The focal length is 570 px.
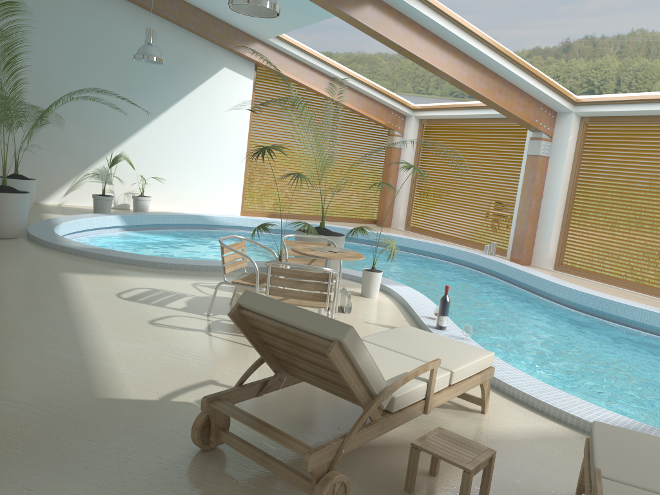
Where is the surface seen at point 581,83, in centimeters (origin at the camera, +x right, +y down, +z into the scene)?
(778, -507, 1766)

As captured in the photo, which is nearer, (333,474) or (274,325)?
(333,474)

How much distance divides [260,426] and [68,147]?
1102 cm

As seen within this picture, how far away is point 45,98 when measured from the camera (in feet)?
38.0

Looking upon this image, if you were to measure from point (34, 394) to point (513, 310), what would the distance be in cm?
674

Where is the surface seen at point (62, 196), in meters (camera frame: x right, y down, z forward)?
(-5.65, -1.07, 12.06)

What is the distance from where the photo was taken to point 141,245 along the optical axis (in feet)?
33.0

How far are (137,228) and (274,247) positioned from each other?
2.81 metres

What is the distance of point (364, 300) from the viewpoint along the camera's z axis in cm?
677

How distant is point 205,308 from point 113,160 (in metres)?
7.40

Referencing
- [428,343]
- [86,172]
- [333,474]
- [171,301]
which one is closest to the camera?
[333,474]

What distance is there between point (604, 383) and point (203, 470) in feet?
14.3

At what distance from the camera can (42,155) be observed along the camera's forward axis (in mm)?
11745

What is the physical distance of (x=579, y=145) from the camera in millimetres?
10954

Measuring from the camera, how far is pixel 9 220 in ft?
25.3

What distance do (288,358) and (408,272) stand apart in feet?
25.6

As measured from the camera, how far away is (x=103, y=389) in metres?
3.54

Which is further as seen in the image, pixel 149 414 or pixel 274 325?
pixel 149 414

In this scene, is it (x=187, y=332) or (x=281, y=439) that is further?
(x=187, y=332)

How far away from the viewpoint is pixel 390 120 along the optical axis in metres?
15.2

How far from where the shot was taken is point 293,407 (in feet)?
11.9

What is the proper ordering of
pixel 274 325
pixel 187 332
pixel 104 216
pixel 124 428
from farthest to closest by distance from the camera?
pixel 104 216, pixel 187 332, pixel 124 428, pixel 274 325

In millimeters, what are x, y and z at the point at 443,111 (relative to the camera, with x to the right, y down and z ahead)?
(2804, -3344, 14089)
